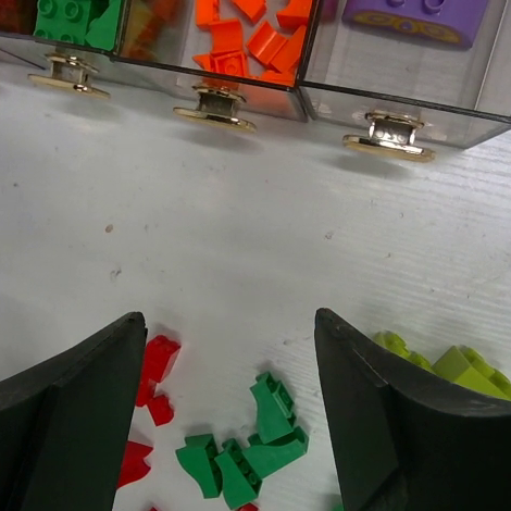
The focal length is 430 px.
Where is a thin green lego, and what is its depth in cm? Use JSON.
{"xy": [197, 456], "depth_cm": 24.6}
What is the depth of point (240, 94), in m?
0.186
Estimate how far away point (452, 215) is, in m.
0.214
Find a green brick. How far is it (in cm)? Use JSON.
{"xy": [270, 457], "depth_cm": 23.6}
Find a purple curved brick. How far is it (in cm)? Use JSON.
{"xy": [451, 22], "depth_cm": 18.6}
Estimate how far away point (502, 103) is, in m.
0.203
